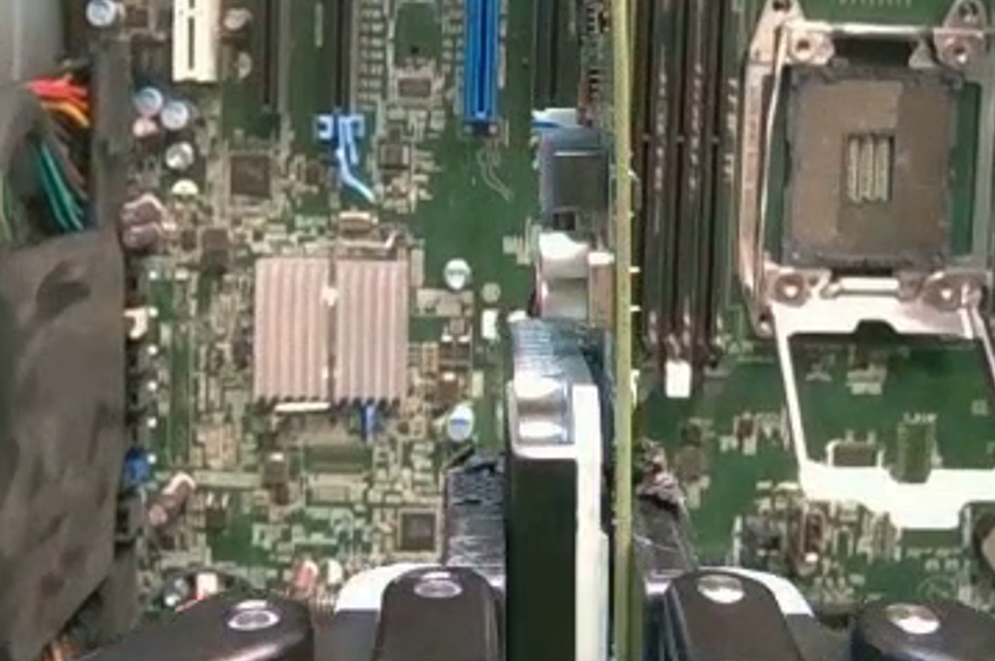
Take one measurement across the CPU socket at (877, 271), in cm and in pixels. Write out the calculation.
Real size: about 14.0 cm
Endpoints: (857, 25), (898, 526)
Size in pixels = sqrt((898 - 857)^2 + (526 - 25)^2) = 503 px
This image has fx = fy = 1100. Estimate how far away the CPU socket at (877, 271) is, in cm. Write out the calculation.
Depth = focal length * real size / size in pixels = 1100 * 14.0 / 503 = 30.6 cm
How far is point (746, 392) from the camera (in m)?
0.330
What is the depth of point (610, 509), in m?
0.132
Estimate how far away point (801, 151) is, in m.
0.323
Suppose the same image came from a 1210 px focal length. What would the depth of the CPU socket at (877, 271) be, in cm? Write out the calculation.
Depth = focal length * real size / size in pixels = 1210 * 14.0 / 503 = 33.7 cm
